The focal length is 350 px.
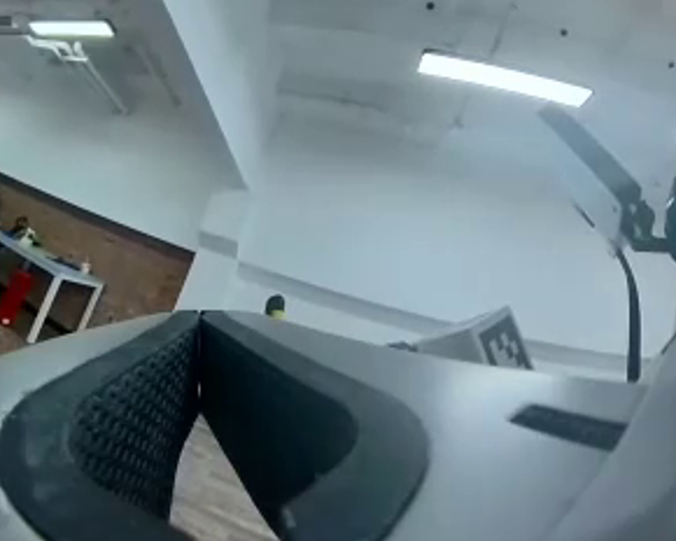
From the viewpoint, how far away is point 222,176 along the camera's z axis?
118.24 inches

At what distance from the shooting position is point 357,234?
133.30 inches

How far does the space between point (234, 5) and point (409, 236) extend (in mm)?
2480

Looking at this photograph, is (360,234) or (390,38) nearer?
(390,38)

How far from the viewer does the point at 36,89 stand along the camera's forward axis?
10.166ft

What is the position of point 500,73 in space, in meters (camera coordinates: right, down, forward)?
(1.104, -1.120, 2.091)

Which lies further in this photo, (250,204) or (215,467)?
(250,204)

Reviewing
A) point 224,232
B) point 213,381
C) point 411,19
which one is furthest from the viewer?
point 224,232

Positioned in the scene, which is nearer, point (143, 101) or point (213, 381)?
point (213, 381)

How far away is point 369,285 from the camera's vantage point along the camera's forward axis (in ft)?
11.053

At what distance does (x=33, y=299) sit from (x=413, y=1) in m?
4.435

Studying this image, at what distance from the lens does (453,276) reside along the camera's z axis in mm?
3462

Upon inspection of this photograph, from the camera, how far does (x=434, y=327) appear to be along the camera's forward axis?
3468mm

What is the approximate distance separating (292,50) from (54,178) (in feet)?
10.187

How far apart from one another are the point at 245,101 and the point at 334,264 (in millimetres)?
1651

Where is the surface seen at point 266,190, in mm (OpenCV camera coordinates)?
(-649, -746, 3321)

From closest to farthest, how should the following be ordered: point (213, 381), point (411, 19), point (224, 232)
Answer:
1. point (213, 381)
2. point (411, 19)
3. point (224, 232)

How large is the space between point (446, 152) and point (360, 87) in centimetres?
108.4

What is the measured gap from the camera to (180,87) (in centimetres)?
165.8

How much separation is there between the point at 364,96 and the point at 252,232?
1.660 m

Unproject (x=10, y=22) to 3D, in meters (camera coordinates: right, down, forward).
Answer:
(-3.088, -2.275, 1.823)

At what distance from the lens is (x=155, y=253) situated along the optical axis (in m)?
3.295

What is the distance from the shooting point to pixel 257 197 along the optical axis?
3300 millimetres
